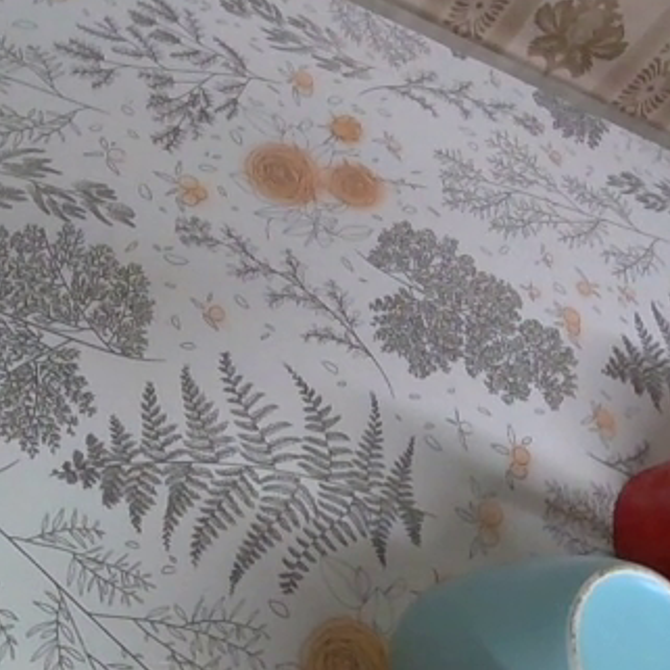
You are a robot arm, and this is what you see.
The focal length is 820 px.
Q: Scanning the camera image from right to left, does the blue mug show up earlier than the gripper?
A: Yes.
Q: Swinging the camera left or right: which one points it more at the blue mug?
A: Right.
